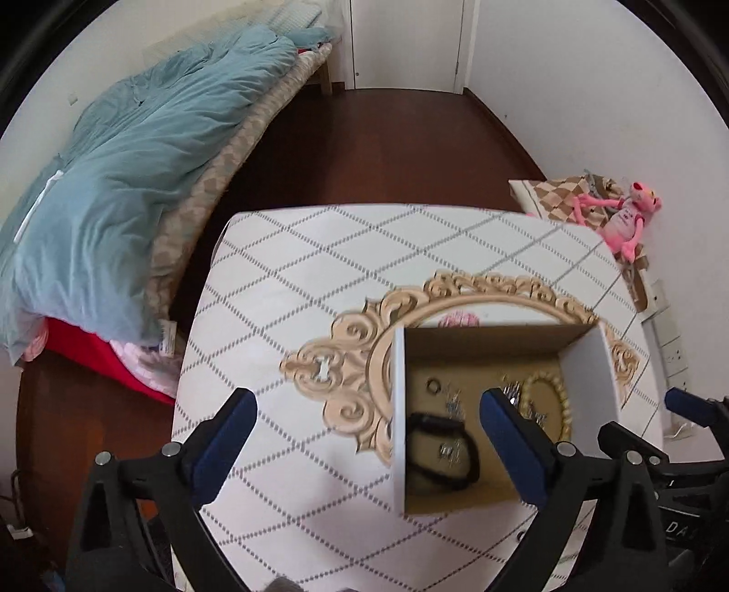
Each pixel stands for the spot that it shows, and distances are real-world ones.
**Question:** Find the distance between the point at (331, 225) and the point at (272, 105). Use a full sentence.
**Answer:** A string stretched from the point at (331, 225) to the point at (272, 105) would measure 61.9 cm.

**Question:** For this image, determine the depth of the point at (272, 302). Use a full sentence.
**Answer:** The point at (272, 302) has a depth from the camera of 27.1 cm.

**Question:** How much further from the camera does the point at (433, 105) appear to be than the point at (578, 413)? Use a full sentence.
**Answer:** From the camera, the point at (433, 105) is more distant than the point at (578, 413) by 131.8 cm.

